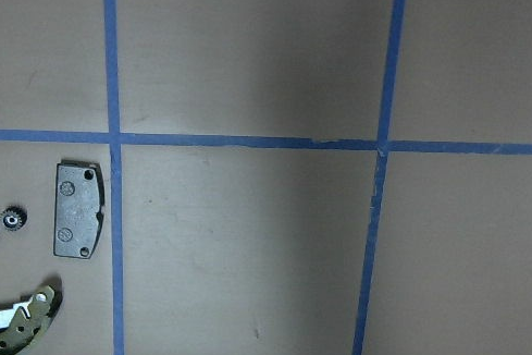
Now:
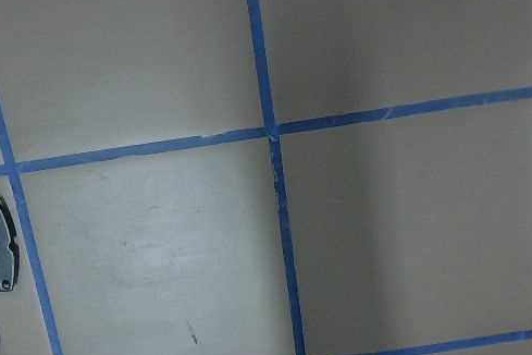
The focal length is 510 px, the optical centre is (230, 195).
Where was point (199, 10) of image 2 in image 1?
[341, 14]
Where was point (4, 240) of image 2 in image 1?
[93, 208]
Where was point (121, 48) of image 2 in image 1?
[254, 37]
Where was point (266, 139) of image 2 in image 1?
[374, 153]
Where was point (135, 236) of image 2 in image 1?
[223, 226]
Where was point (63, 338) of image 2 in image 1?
[128, 312]
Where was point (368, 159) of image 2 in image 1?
[466, 190]
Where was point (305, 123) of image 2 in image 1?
[415, 145]
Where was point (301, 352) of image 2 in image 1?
out of view
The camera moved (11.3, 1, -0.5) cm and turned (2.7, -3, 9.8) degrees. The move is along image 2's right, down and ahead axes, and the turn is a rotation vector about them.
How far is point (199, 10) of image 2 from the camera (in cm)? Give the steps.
Same point in image 1: (341, 14)
Lens distortion: small
Corrected for the turn = (341, 14) rotated by (-2.7, 3, -9.8) degrees = (337, 20)
Disparity in x = 337 - 199 = 138 px
Pixels from centre = 337 - 230 = 107 px
Depth = (focal length * move right - pixels from centre * move ahead) / disparity = (510 * 11.3 - 107 * (-0.5)) / 138 = (5763 - (-53.5)) / 138 = 5816.5 / 138 = 42.1 cm
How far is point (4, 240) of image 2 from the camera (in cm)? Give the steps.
Same point in image 1: (93, 208)
Lens distortion: small
Corrected for the turn = (93, 208) rotated by (-2.7, 3, -9.8) degrees = (127, 252)
Disparity in x = 127 - 4 = 123 px
Pixels from centre = 127 - 230 = -103 px
Depth = (focal length * move right - pixels from centre * move ahead) / disparity = (510 * 11.3 - (-103) * (-0.5)) / 123 = (5763 - 51.5) / 123 = 5711.5 / 123 = 46.4 cm
